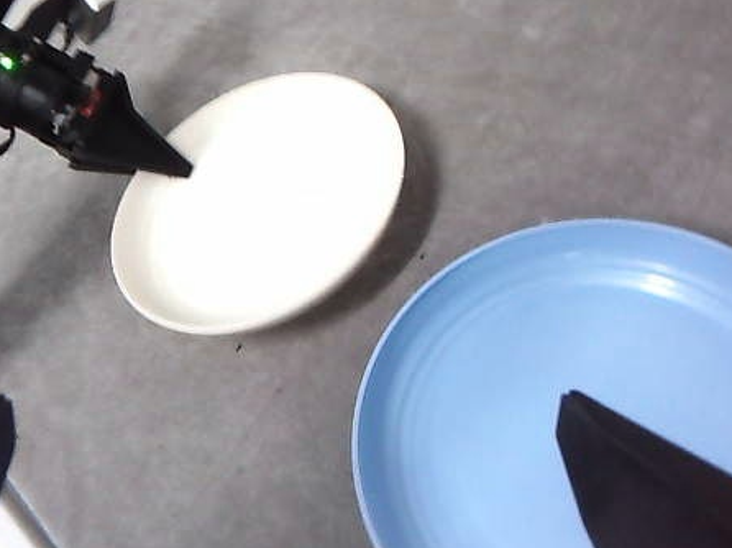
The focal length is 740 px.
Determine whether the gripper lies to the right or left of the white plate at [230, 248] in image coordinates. Right
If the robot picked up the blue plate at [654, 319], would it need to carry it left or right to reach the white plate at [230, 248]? Left
